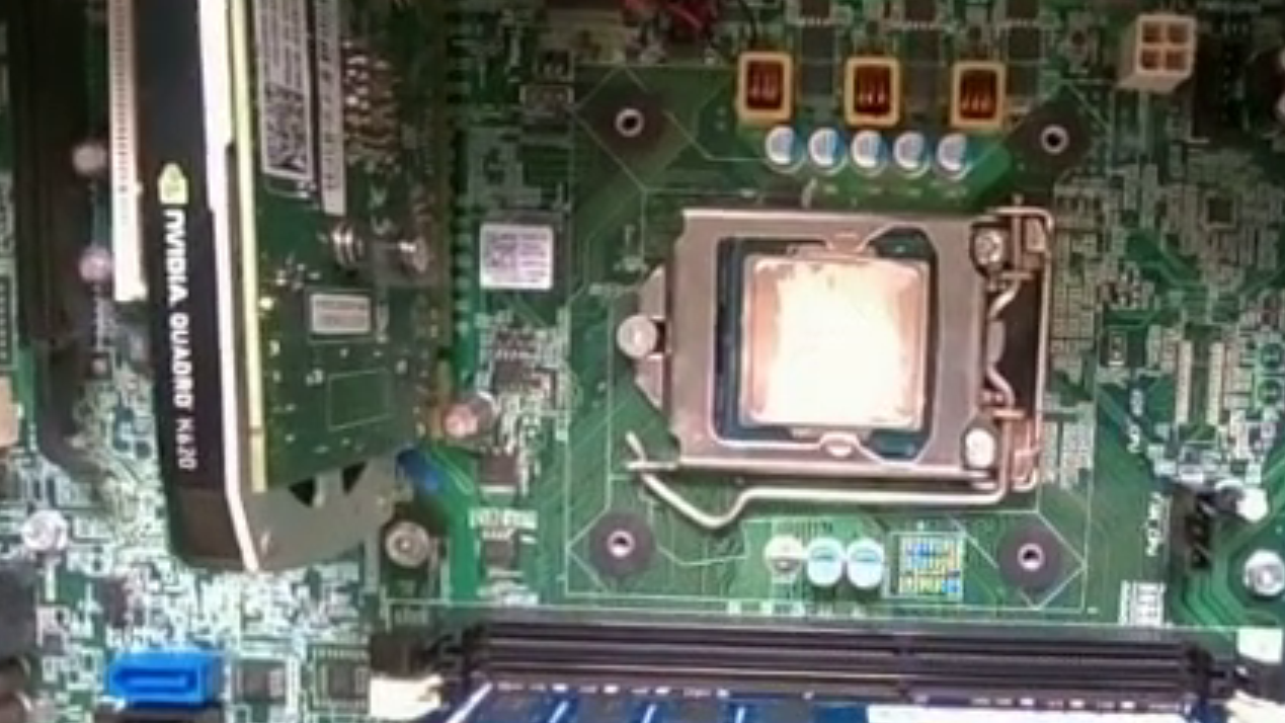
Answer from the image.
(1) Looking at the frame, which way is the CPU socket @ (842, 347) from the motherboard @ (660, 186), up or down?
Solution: down
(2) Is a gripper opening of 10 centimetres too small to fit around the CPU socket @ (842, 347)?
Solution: nope
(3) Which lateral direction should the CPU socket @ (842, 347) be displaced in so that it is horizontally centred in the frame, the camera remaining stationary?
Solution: left
